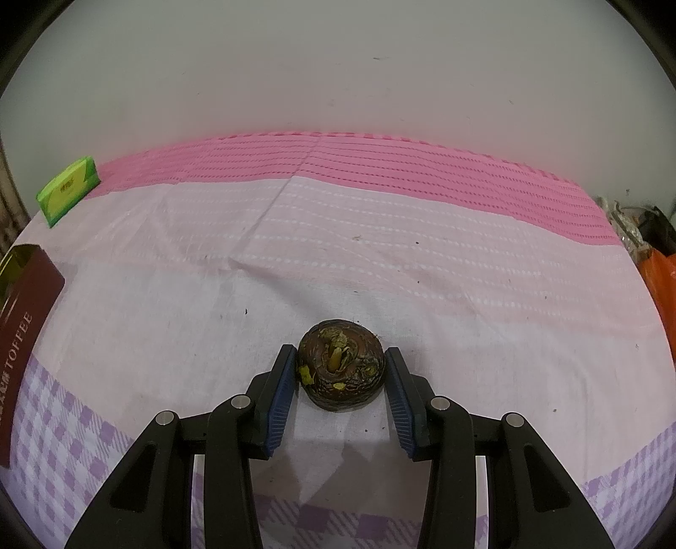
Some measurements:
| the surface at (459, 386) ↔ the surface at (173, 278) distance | 193 mm |
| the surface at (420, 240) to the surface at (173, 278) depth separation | 30 mm |
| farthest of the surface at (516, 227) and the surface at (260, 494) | the surface at (516, 227) |
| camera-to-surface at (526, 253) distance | 187 mm |
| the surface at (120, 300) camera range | 144 mm |
